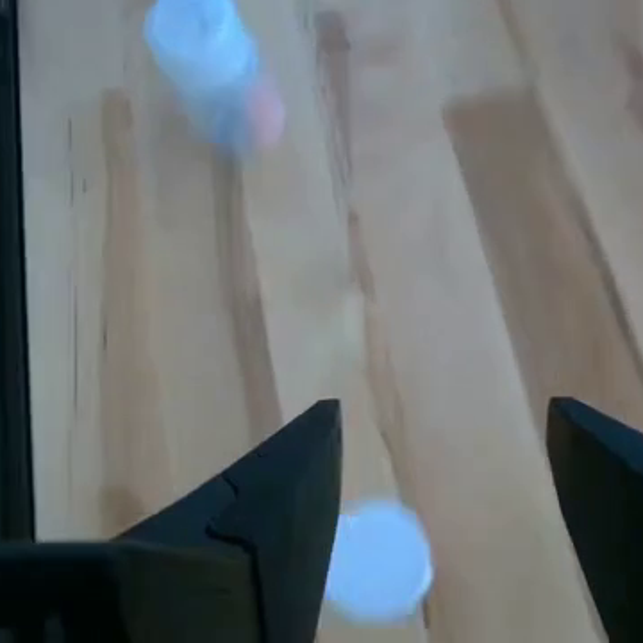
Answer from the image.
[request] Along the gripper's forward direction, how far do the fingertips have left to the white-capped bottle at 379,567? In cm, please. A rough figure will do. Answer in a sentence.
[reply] The remaining forward travel before the fingers are even with the white-capped bottle at 379,567 is 6 centimeters.
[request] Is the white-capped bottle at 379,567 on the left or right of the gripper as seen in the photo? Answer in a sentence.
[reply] The white-capped bottle at 379,567 is positioned to the gripper's left.
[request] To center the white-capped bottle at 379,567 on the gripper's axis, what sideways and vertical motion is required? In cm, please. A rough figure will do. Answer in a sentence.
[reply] In gripper coordinates, pointing the fingers straight at the white-capped bottle at 379,567 calls for a shift of 2 centimeters left and 9 centimeters down.
